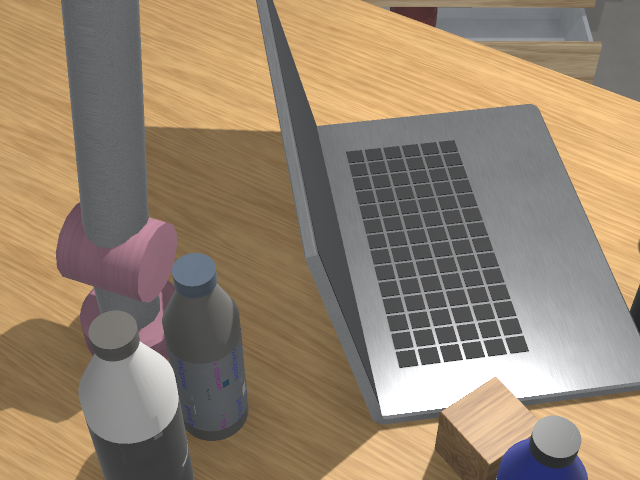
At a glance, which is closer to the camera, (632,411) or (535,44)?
(632,411)

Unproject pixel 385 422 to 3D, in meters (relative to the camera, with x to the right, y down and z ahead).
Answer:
(0.053, 0.147, 0.822)

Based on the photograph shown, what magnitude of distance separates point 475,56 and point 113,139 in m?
0.549

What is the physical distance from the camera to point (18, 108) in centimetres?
108.4

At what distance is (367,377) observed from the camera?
78.0 centimetres

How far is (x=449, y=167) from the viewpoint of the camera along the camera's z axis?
1.007 metres

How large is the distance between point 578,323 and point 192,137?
0.433 m

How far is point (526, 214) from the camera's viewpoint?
964 millimetres

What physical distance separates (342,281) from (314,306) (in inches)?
4.53

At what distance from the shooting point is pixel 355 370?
760 mm

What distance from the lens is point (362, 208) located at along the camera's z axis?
3.177 ft

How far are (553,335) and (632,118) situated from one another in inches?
12.53

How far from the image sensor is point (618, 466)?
31.52 inches

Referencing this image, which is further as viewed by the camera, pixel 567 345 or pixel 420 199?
pixel 420 199

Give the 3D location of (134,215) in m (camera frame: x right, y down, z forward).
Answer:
(-0.139, -0.018, 0.764)

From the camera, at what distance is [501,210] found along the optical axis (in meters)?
0.968

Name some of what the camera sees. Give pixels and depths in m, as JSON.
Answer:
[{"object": "cube", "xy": [482, 430], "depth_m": 0.759}, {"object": "laptop", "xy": [451, 253], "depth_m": 0.931}]

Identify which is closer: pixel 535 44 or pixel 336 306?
pixel 336 306
